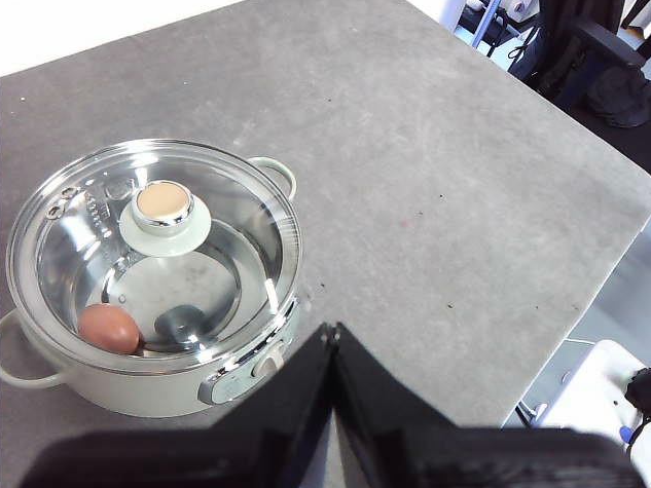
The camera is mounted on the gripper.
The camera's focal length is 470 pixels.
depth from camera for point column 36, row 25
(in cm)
66
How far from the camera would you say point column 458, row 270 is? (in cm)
63
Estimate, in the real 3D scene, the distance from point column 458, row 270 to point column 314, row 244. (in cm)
20
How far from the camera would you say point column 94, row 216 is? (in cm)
45
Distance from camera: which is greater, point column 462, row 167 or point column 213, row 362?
point column 462, row 167
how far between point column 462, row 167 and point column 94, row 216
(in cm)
54
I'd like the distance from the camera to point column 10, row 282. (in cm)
37
